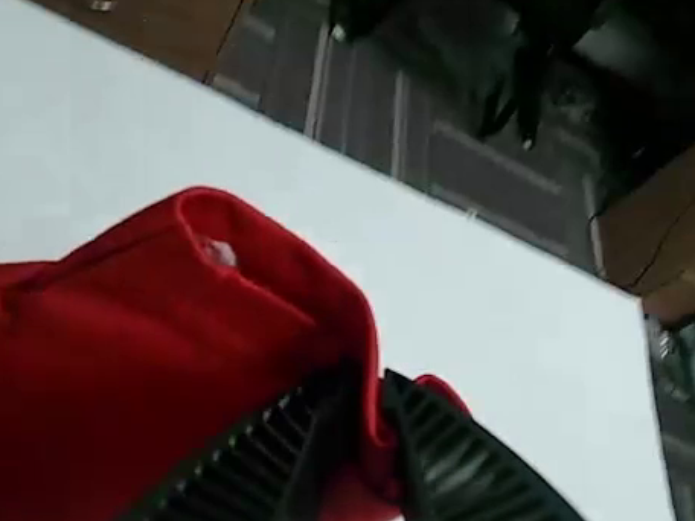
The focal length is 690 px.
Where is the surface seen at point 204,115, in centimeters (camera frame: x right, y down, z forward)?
(-9.7, -10.0, 48.9)

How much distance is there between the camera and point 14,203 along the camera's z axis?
15.36 inches

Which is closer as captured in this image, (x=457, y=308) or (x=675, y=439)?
(x=457, y=308)

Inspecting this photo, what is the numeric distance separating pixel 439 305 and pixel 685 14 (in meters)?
2.222

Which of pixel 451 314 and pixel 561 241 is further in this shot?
pixel 561 241

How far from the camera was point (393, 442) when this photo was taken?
119 mm

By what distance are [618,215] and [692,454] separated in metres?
0.817

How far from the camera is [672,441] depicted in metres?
2.029

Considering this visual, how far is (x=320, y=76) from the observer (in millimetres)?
2152

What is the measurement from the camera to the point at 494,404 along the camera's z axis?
0.485 m

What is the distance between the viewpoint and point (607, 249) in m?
2.296

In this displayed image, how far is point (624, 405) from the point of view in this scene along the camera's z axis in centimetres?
55.5

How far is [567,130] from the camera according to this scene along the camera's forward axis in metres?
2.715

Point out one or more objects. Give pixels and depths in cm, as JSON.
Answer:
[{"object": "red shirt", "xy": [98, 381], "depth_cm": 14.4}]

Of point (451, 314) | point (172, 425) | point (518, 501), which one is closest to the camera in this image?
point (518, 501)

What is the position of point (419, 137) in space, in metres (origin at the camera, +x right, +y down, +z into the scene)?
(0.236, -0.398, 2.238)

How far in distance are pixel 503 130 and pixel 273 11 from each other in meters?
0.894

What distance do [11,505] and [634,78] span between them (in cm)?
264.8
